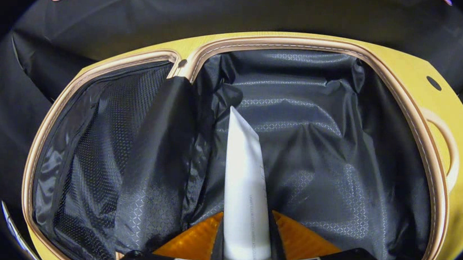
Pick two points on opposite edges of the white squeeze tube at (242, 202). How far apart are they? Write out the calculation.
Physical size: about 3.1 cm
Edge pixels: (223, 202), (267, 202)
Size in the image = 267 - 223 = 44 px
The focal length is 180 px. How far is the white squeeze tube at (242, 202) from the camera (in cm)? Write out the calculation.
Distance from the camera = focal length * physical size / size in the image = 180 * 3.1 / 44 = 12.7 cm
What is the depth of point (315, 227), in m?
0.133
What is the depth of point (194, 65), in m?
0.154
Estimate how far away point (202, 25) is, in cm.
27.8
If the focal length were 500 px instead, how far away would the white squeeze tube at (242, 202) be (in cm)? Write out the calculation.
Distance from the camera = focal length * physical size / size in the image = 500 * 3.1 / 44 = 35.2 cm
